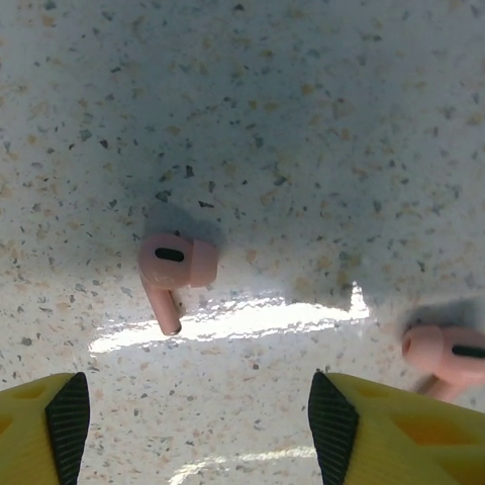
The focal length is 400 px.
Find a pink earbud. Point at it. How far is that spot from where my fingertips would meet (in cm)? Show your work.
Where the fingertips would meet: at (198, 393), depth ~ 9.3 cm
Pink earbud: at (464, 359), depth ~ 10.1 cm
Ahead = object depth - fingertip depth = 10.1 - 9.3 = 0.8 cm
Right of the fingertips ~ 6.9 cm
Down from the fingertips ~ -0.5 cm
Distance = sqrt(ahead**2 + right**2 + down**2) = sqrt(0.8**2 + 6.9**2 + (-0.5)**2) = 7.0 cm
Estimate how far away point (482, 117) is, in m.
0.093
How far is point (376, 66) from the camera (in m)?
0.093
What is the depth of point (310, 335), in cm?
11.9
